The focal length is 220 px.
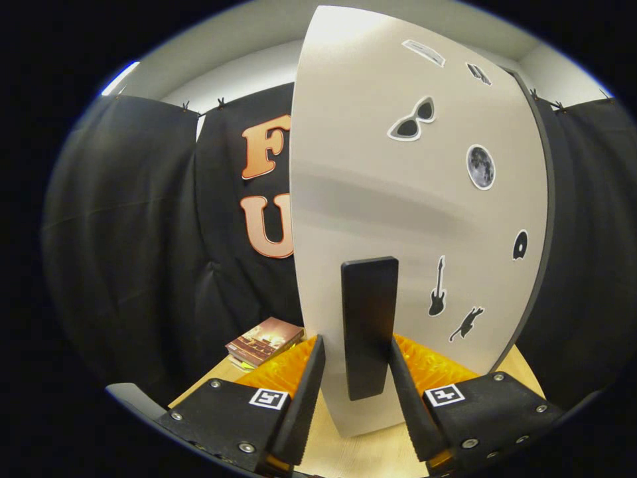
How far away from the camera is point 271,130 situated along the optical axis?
0.81 meters

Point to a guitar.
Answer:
(437, 292)

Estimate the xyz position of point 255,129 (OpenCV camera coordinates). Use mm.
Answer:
(-306, -556, 835)

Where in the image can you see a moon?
[480, 167]

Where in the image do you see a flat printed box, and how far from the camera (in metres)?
[265, 340], 0.650 metres

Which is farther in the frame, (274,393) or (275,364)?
(275,364)

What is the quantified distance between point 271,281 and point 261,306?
0.615ft

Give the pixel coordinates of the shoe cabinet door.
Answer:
(376, 172)

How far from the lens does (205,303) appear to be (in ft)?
3.06

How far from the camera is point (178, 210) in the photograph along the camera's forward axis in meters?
0.89

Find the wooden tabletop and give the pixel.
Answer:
(363, 458)

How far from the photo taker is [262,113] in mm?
824

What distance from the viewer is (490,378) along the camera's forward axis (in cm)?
5.1

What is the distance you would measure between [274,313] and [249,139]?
3.027ft

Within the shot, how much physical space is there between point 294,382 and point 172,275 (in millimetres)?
1039

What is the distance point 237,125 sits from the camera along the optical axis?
2.845ft

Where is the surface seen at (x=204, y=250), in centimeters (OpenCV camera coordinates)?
(-56.8, 5.8, 96.7)

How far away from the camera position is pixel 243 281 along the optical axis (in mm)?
991

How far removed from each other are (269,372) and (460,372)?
0.328 feet

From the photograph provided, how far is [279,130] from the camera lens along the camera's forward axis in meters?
0.80

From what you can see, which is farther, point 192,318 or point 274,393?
point 192,318
